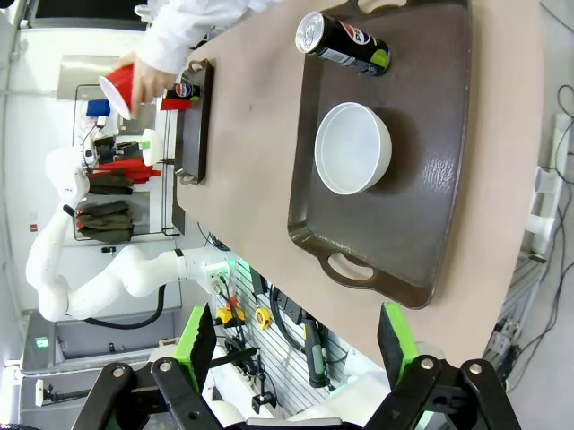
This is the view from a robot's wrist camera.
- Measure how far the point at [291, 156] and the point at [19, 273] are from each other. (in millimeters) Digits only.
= 4783
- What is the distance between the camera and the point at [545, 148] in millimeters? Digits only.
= 917
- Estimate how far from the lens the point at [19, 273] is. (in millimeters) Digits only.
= 3366
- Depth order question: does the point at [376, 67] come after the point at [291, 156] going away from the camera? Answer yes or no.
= no
